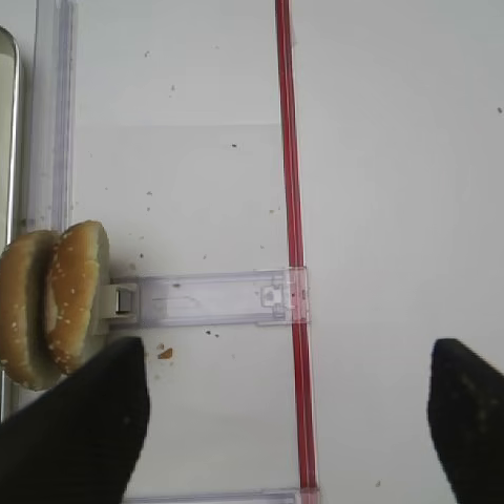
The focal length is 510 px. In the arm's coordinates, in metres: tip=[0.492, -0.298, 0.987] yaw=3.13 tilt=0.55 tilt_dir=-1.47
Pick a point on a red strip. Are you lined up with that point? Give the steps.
Red strip: at (301, 347)
Going straight down, the gripper lands at: (309, 343)
Error right in the image ≈ -0.005 m
Error up in the image ≈ -0.002 m
Image right, in the arm's axes = (cos(yaw), sin(yaw)) = (cos(3.13), sin(3.13)) = (-1.000, 0.012)
Image up, in the arm's axes = (-sin(yaw), cos(yaw)) = (-0.012, -1.000)
Move = error right × image right + error up × image up = -0.005 × (-1.000, 0.012) + (-0.002) × (-0.012, -1.000) = (0.005, 0.002) m
New position = tip + move = (0.492, -0.298) + (0.005, 0.002) = (0.497, -0.296) m
Length of the move = √(0.005² + 0.002²) = 0.005 m
Lined up (within 0.02 m)? 0.005 < 0.02, so yes
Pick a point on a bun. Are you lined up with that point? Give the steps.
Bun: at (17, 282)
Going straight down, the gripper lands at: (309, 343)
Error right in the image ≈ -0.143 m
Error up in the image ≈ 0.032 m
Image right, in the arm's axes = (cos(yaw), sin(yaw)) = (cos(3.13), sin(3.13)) = (-1.000, 0.012)
Image up, in the arm's axes = (-sin(yaw), cos(yaw)) = (-0.012, -1.000)
Move = error right × image right + error up × image up = -0.143 × (-1.000, 0.012) + 0.032 × (-0.012, -1.000) = (0.143, -0.034) m
New position = tip + move = (0.492, -0.298) + (0.143, -0.034) = (0.635, -0.332) m
Length of the move = √(0.143² + (-0.034)²) = 0.147 m
Lined up (within 0.02 m)? 0.147 ≥ 0.02, so no
